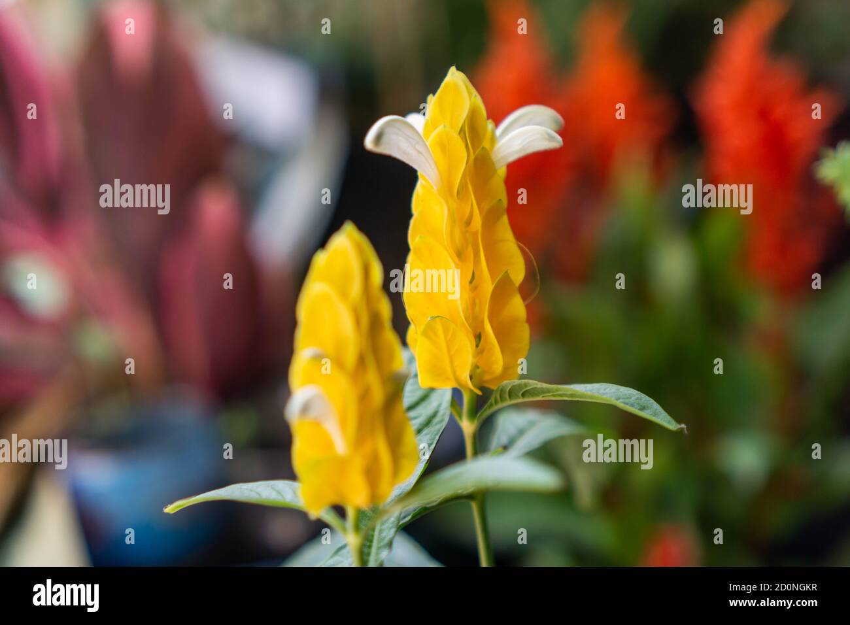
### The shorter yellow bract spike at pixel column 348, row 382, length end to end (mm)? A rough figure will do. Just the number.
80

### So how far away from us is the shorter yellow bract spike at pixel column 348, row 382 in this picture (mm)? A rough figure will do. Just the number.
341

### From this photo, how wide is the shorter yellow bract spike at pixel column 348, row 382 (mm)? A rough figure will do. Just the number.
32

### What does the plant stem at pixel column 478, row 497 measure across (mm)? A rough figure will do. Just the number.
3

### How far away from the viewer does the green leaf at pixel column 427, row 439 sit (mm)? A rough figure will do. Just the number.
384

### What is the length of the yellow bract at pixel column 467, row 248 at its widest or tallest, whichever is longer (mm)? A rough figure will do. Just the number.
99

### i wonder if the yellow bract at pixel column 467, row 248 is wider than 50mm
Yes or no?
no

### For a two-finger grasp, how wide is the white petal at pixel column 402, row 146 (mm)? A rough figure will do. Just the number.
11

